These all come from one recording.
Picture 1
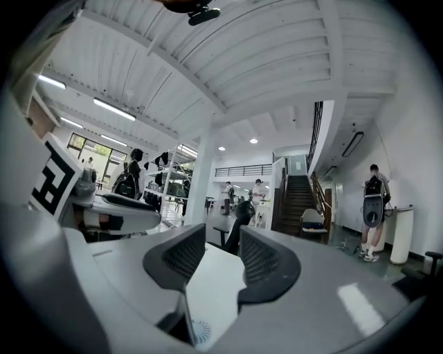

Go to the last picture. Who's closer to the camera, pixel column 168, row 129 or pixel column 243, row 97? pixel column 243, row 97
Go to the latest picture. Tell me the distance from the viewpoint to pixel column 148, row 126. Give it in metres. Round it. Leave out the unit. 2.7
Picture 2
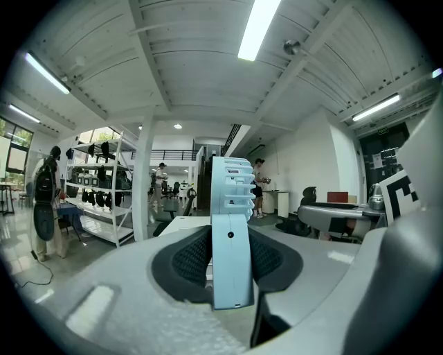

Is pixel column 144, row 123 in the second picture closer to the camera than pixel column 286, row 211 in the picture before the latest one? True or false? True.
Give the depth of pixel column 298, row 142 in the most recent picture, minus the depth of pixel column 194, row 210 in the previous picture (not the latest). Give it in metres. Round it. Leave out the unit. 0.7
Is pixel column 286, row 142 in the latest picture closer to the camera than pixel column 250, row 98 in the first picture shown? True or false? False.
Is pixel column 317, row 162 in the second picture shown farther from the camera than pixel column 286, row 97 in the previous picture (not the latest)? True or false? True.
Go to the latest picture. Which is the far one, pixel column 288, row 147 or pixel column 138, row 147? pixel column 288, row 147
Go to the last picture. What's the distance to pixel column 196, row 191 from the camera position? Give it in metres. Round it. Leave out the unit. 3.6
